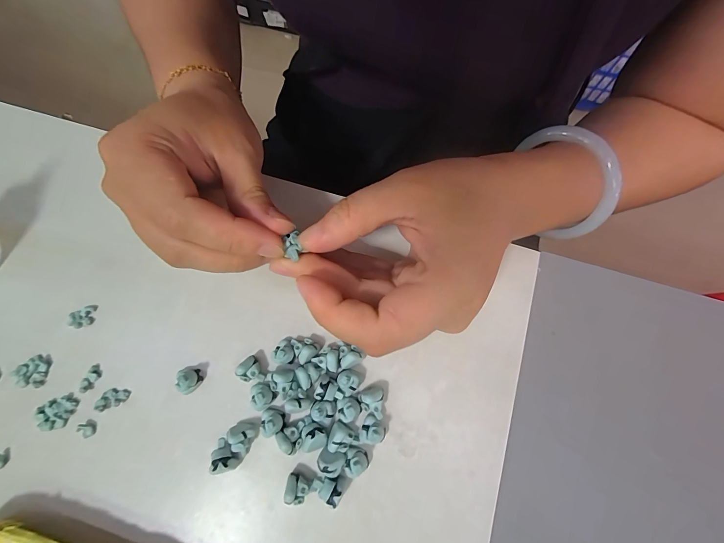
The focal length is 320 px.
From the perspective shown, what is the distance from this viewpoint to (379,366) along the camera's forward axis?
16.4cm

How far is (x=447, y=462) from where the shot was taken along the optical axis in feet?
0.492

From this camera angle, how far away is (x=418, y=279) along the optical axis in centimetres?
11.1

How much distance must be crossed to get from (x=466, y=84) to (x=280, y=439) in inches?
11.38

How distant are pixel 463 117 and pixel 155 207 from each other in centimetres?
25.1

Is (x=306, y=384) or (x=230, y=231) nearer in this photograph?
(x=230, y=231)

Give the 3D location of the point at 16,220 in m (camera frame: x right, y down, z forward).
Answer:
(-0.211, -0.031, 0.194)

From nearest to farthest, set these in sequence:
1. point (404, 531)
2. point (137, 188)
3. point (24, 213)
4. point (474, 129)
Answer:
point (137, 188) < point (404, 531) < point (24, 213) < point (474, 129)

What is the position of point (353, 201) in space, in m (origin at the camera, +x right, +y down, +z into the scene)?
(-0.004, -0.028, 0.128)

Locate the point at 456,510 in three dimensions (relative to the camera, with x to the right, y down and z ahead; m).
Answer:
(0.043, 0.108, 0.144)

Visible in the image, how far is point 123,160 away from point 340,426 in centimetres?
14.0

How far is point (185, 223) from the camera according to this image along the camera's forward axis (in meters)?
0.114

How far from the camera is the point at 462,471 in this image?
0.148 m

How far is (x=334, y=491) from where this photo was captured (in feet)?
0.457

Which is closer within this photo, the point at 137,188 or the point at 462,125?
the point at 137,188

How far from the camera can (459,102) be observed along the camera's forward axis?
0.270m

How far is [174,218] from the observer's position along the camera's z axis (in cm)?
11.3

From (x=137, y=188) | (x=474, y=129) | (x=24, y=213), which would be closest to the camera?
(x=137, y=188)

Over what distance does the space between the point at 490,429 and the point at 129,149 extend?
0.194 meters

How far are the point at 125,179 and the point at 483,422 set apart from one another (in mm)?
184

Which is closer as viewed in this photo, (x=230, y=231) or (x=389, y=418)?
(x=230, y=231)

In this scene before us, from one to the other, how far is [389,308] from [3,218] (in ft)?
0.816

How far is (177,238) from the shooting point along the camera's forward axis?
0.391 feet
